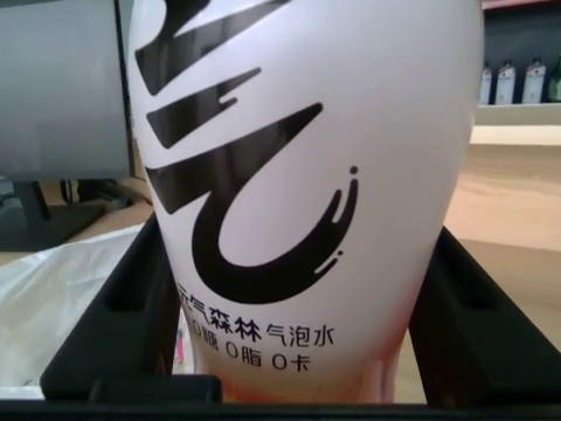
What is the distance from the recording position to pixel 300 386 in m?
0.085

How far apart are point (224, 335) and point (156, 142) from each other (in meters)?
0.043

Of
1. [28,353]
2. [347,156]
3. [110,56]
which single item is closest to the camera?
[347,156]

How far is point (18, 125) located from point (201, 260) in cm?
72.2

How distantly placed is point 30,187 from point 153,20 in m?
0.750

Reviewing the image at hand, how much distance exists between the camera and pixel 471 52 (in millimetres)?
66

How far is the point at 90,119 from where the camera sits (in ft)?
1.979

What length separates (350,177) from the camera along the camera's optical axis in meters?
0.064

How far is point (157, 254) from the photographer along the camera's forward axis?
3.76 inches

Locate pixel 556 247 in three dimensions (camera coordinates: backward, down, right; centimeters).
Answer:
(-49.4, 4.6, 34.4)

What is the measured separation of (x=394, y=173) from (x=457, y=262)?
41 mm

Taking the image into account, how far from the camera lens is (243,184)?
65mm

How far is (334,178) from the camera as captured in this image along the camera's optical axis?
6.4 cm

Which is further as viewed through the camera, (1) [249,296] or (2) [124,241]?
(2) [124,241]

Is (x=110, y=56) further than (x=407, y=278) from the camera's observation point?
Yes

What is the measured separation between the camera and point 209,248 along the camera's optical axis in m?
0.073

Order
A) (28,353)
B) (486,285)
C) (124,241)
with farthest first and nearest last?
1. (124,241)
2. (28,353)
3. (486,285)

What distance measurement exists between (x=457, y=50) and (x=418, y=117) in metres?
0.012

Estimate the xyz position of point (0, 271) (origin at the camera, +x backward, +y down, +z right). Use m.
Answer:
(-0.373, 0.063, -0.285)

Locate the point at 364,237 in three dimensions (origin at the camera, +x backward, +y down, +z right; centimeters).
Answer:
(-7.0, 0.5, 1.5)

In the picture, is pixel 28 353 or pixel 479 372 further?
pixel 28 353

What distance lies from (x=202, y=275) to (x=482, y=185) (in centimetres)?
51.2

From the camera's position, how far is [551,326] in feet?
1.231
